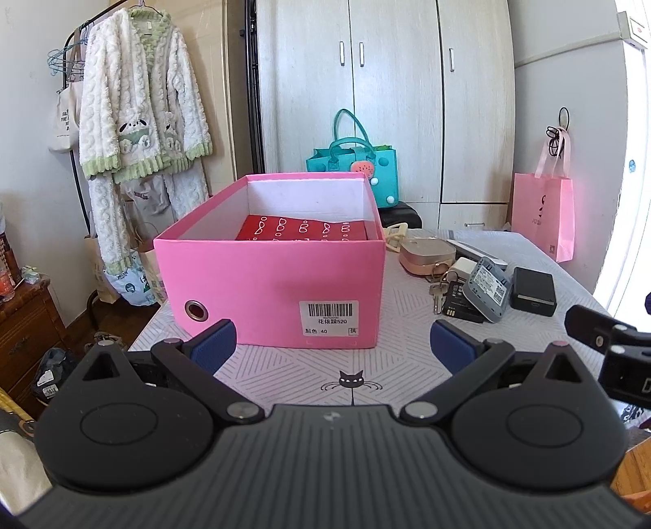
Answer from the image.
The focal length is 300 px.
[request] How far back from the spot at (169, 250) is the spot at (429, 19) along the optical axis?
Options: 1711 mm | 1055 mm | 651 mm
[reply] 651 mm
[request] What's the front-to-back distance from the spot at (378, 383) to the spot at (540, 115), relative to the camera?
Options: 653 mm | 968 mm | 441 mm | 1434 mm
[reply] 653 mm
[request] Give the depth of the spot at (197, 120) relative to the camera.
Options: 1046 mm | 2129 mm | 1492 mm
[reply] 1046 mm
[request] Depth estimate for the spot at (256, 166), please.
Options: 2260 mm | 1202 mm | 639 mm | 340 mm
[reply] 1202 mm
